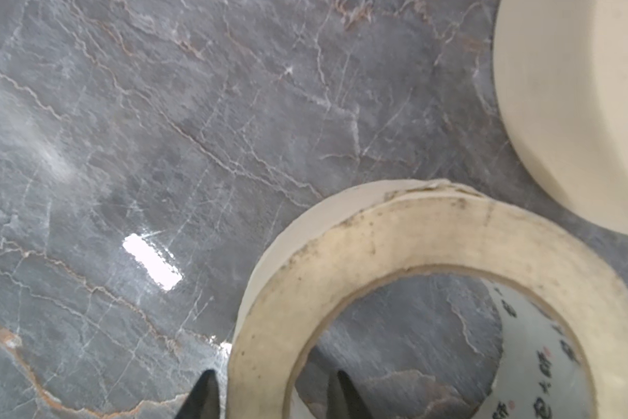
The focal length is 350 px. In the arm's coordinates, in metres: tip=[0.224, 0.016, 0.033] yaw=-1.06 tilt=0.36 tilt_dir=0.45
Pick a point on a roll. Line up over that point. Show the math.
Roll: at (616, 139)
Where the gripper would land: (268, 388)
Error right in the image ≈ 0.083 m
Error up in the image ≈ 0.062 m
Image right, in the arm's axes = (cos(yaw), sin(yaw)) = (cos(-1.06), sin(-1.06)) = (0.489, -0.872)
Image up, in the arm's axes = (-sin(yaw), cos(yaw)) = (0.872, 0.489)
Move = error right × image right + error up × image up = 0.083 × (0.489, -0.872) + 0.062 × (0.872, 0.489) = (0.095, -0.042) m
Goal = tip + move = (0.224, 0.016) + (0.095, -0.042) = (0.319, -0.026) m
Length of the move = √(0.095² + (-0.042)²) = 0.104 m
Lined up already (within 0.02 m)? 0.104 ≥ 0.02, so no
